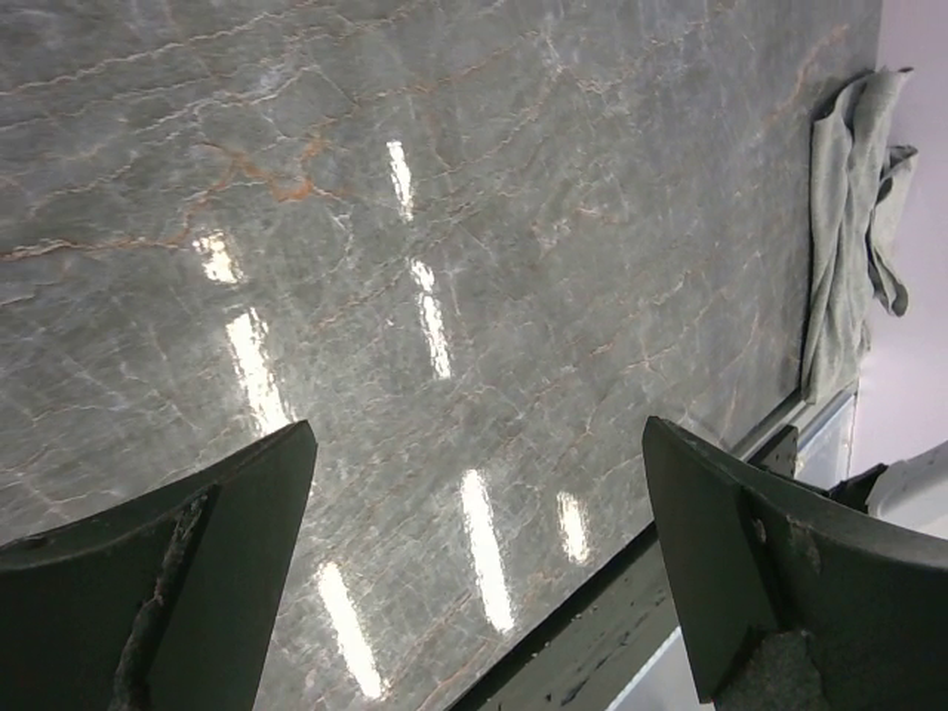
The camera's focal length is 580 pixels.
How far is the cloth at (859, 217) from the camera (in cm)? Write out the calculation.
Real size ≈ 30.2 cm
Endpoints: (853, 380), (866, 75)
Size in pixels = √((866 - 853)² + (380 - 75)²) = 305 px
Distance = focal length × real size / size in pixels = 580 × 30.2 / 305 = 57.4 cm
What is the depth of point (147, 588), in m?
0.076
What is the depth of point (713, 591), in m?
0.103
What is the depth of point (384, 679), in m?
0.299
